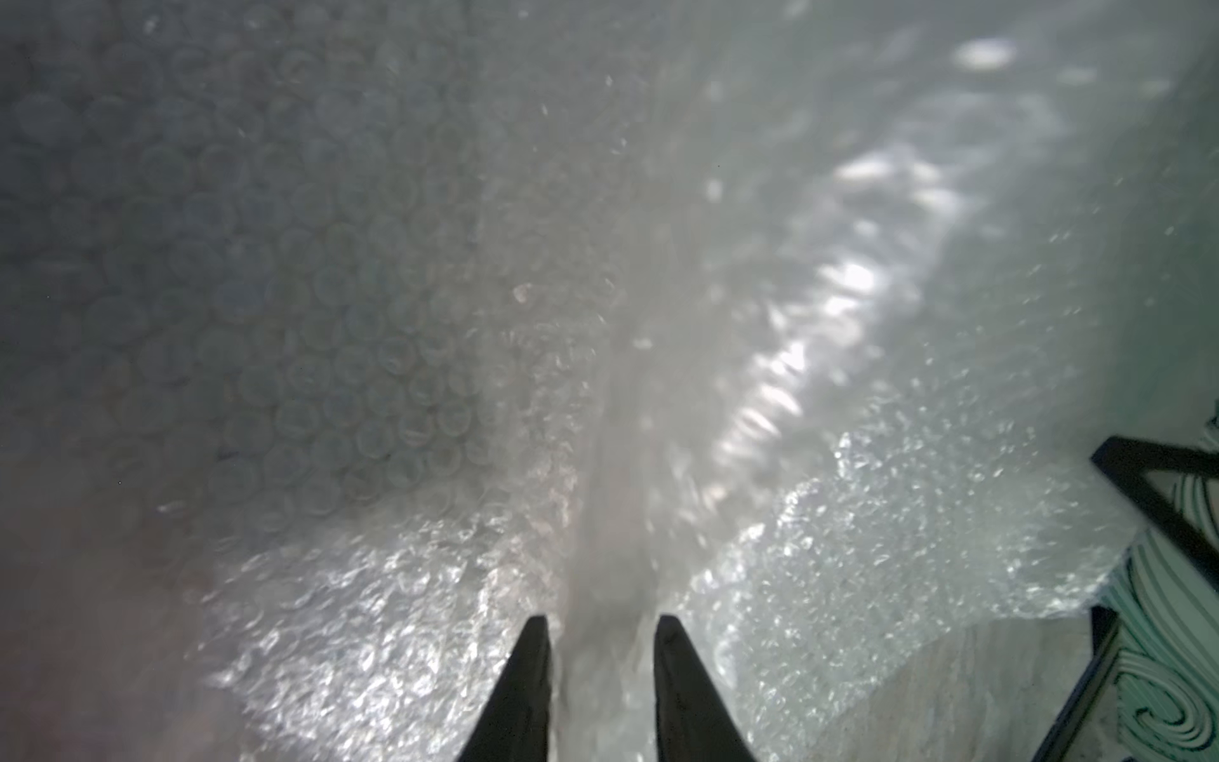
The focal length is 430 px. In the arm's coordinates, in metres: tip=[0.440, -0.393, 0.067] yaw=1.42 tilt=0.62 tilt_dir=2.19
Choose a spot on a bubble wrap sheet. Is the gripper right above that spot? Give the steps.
Bubble wrap sheet: pixel (594, 313)
Spot straight below the gripper: (536, 547)
Offset right in the image ≈ 0.019 m
Offset up in the image ≈ 0.070 m
Image right, in the arm's axes = (cos(yaw), sin(yaw)) = (cos(1.42), sin(1.42)) = (0.150, 0.989)
Image up, in the arm's axes = (-sin(yaw), cos(yaw)) = (-0.989, 0.150)
Move = offset right × image right + offset up × image up = 0.019 × (0.150, 0.989) + 0.070 × (-0.989, 0.150) = (-0.066, 0.029) m
New position = tip + move = (0.440, -0.393) + (-0.066, 0.029) = (0.374, -0.364) m
Length of the move = √((-0.066)² + 0.029²) = 0.072 m
Lined up (within 0.02 m)? 0.072 ≥ 0.02, so no
